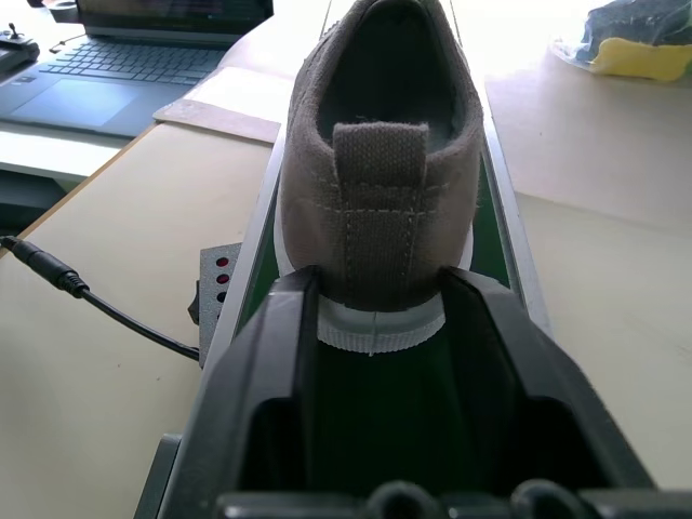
farthest of pixel (x=36, y=111) and pixel (x=94, y=42) = pixel (x=94, y=42)
viewer distance to pixel (x=118, y=199) (meters) = 0.262
farther from lens, pixel (x=229, y=107) or pixel (x=177, y=294) = pixel (x=229, y=107)
more remote of pixel (x=679, y=101) and pixel (x=29, y=184) = pixel (x=29, y=184)
distance from pixel (x=679, y=101) to pixel (x=177, y=294) (meters) = 0.393
straight-line distance pixel (x=36, y=111) to pixel (x=94, y=42) (meters) = 0.225
